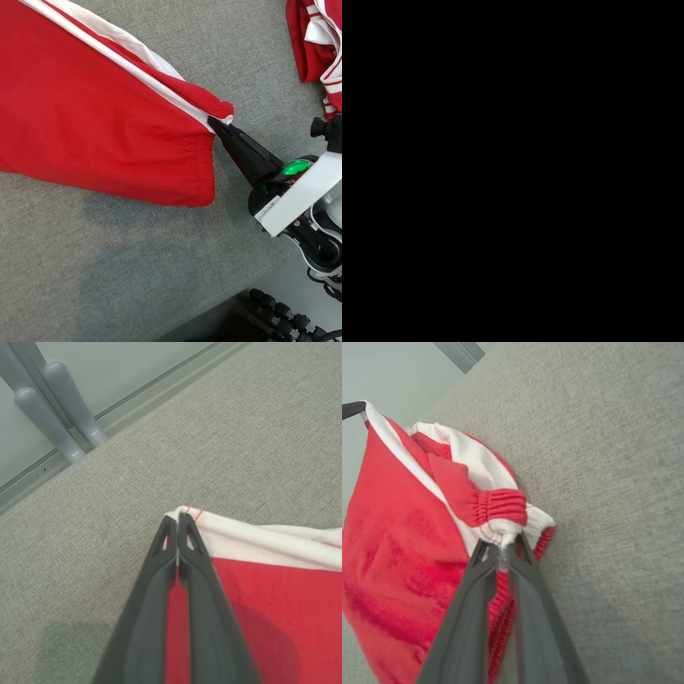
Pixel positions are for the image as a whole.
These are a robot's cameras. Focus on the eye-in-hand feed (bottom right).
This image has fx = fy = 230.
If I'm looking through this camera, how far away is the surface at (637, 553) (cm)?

Around 9.5 centimetres.

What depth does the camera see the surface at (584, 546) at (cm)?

Around 10.8 centimetres.

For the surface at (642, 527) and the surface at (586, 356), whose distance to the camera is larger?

The surface at (586, 356).

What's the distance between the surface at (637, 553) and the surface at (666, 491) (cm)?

Around 2.7 centimetres.

